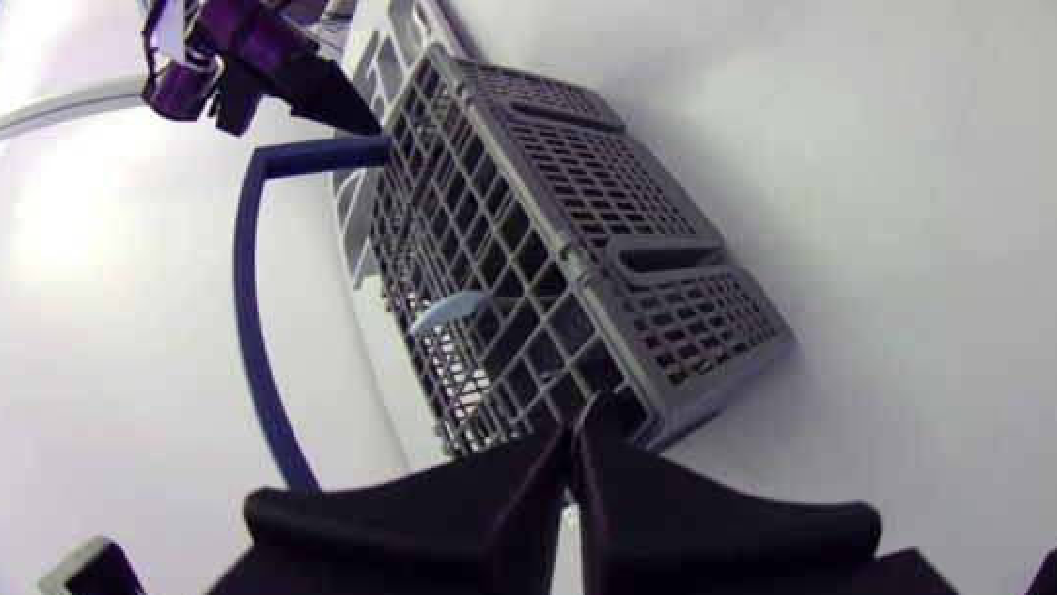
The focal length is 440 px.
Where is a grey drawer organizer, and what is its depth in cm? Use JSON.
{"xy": [535, 213], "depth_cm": 14.8}
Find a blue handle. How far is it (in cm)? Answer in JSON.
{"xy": [353, 153], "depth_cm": 22.3}
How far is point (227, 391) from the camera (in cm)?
55.2
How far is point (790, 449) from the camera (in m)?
0.21
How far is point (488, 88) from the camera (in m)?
0.19
